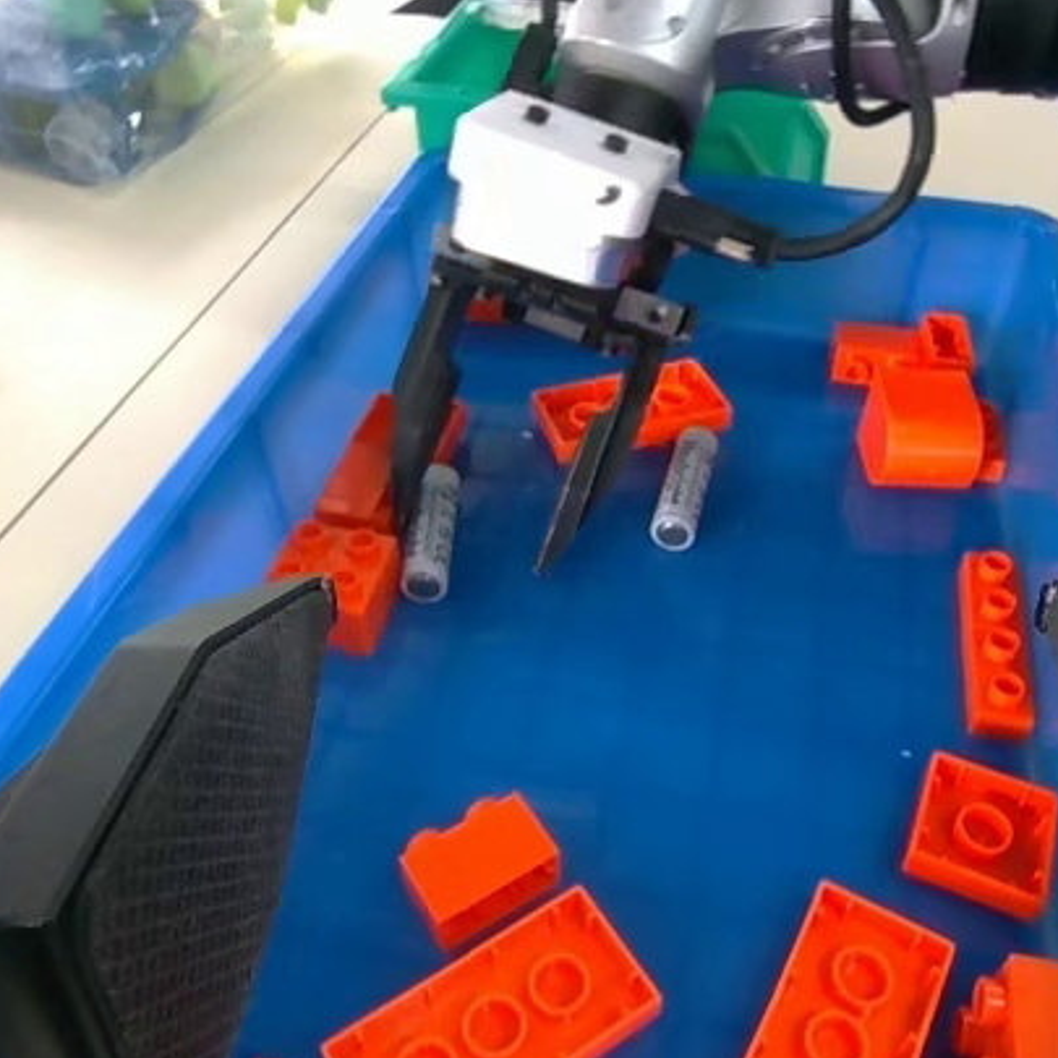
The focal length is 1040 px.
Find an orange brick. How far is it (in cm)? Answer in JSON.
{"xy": [471, 871], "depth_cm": 22.3}
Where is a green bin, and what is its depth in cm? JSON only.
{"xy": [476, 32], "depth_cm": 47.1}
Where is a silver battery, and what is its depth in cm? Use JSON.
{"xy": [675, 529], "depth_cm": 30.6}
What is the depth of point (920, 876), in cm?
23.0
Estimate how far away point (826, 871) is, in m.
0.24
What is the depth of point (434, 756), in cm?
26.1
